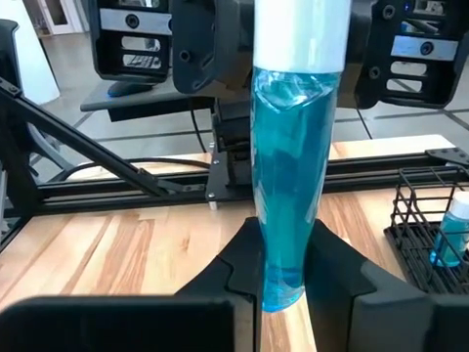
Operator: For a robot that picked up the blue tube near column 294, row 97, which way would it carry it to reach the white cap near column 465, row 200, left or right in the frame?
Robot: Right.
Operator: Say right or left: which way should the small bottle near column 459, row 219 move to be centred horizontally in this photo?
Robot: Left.
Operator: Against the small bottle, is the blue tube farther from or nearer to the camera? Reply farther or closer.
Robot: Closer.
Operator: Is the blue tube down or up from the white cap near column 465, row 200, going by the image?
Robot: Up.
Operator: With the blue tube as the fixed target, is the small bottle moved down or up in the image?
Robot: Up.
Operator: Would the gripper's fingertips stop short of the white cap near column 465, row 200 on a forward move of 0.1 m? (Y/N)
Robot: Y.
